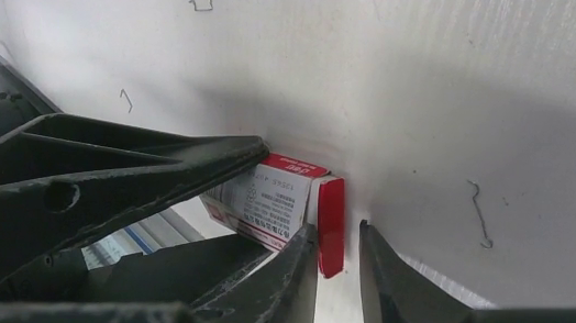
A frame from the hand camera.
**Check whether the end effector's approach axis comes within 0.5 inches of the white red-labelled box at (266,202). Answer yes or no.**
no

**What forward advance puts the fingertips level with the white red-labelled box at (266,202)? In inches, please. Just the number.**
0.6

